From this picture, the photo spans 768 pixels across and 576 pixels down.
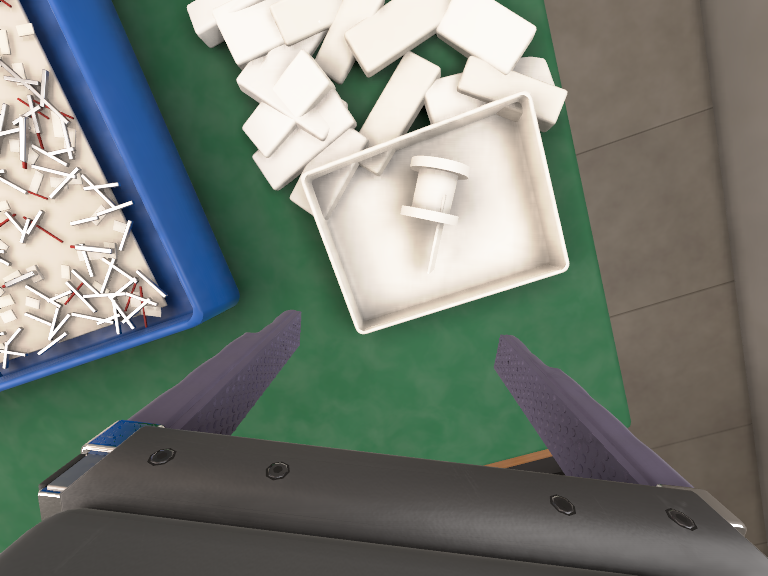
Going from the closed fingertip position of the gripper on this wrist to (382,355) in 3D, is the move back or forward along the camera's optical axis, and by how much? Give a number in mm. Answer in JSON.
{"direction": "forward", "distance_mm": 231}

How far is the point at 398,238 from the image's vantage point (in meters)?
0.398

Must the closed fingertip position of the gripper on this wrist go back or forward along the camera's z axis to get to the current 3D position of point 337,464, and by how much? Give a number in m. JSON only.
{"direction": "back", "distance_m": 0.138}

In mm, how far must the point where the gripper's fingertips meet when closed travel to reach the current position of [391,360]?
241

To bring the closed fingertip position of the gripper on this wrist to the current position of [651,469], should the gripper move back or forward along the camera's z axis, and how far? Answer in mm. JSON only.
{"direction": "back", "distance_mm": 113}

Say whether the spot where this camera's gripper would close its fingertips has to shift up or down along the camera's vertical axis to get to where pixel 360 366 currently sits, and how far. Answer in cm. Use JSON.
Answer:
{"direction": "down", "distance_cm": 7.7}

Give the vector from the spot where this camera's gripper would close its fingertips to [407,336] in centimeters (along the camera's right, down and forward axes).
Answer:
(2.3, 3.3, 22.4)

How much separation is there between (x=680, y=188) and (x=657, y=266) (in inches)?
10.58

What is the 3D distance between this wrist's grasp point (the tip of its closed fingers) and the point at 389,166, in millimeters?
252

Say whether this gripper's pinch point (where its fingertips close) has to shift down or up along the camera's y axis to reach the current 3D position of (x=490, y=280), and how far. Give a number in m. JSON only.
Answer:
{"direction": "up", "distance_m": 0.043}

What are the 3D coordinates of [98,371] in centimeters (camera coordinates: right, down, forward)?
(-41.6, 12.2, 45.7)

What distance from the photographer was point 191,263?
345 mm

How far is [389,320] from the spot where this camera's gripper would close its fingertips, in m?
0.183

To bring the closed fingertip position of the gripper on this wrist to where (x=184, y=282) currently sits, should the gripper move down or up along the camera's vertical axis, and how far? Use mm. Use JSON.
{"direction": "up", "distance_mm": 40}

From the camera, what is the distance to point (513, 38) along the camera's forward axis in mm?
328

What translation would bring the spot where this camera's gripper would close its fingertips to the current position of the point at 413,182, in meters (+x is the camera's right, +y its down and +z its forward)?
(0.027, -0.163, 0.178)

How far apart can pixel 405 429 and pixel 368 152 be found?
0.377 meters

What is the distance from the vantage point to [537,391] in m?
0.147

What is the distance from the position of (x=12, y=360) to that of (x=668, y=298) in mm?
1718

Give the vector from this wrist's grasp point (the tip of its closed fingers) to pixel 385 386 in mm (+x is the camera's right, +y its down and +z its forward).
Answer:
(-7, 106, 240)
